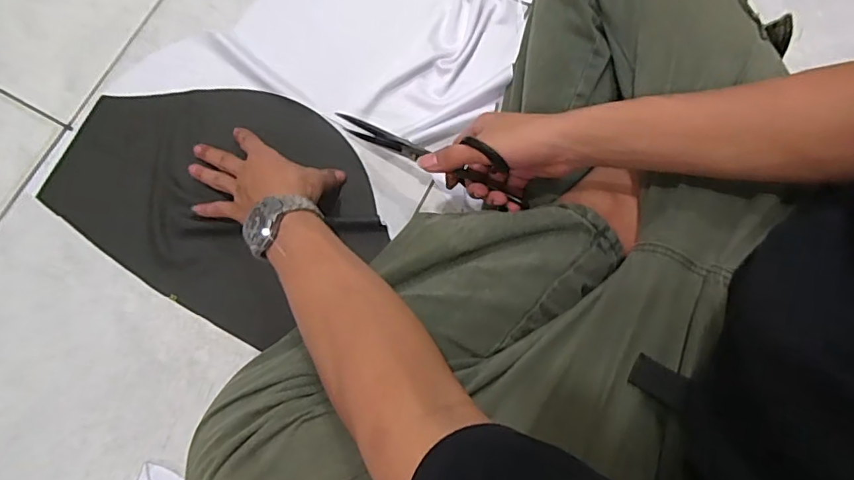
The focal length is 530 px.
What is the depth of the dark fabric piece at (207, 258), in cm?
58.0
